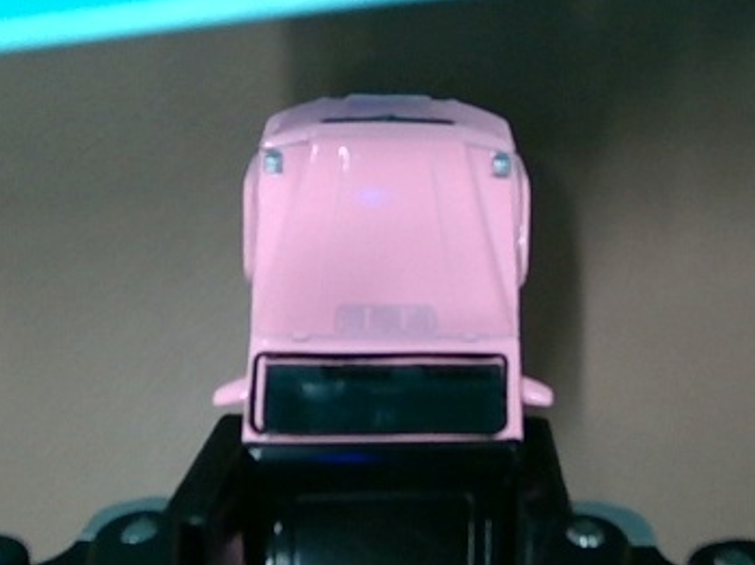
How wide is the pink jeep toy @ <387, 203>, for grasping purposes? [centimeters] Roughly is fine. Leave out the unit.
5
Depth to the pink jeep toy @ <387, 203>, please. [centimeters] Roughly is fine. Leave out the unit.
16
